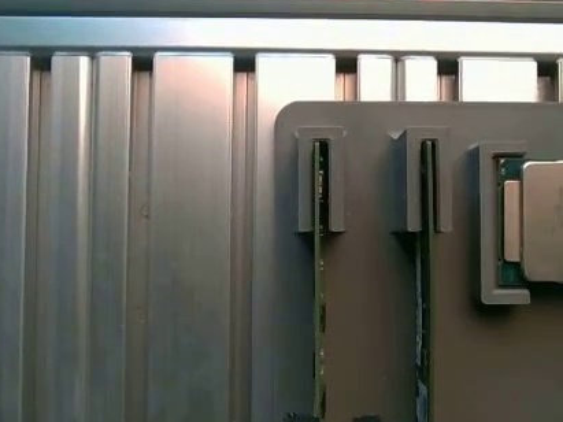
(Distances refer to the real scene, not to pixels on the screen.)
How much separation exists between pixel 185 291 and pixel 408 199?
0.301ft

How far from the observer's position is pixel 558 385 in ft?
0.636

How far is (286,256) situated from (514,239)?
0.270ft

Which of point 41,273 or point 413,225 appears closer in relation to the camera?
point 413,225

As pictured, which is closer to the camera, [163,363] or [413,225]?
[413,225]

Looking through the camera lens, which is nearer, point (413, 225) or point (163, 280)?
point (413, 225)

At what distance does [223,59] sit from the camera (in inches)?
8.42

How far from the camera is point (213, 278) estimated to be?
209 millimetres

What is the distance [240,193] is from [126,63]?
0.222 feet

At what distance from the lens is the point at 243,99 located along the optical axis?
21.5 cm

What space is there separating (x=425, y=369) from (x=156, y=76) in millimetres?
148

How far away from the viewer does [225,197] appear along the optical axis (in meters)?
0.210

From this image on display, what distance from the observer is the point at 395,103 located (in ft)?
0.668

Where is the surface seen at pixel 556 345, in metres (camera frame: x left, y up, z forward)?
(-0.103, -0.050, 0.194)

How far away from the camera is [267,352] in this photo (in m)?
0.205

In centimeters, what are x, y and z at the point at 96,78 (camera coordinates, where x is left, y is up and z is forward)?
(7.2, 5.2, 21.5)

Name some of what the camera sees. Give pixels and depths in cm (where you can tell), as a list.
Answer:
- ram (321, 256)
- grey holder (532, 367): 19.4 cm

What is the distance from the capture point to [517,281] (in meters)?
0.187
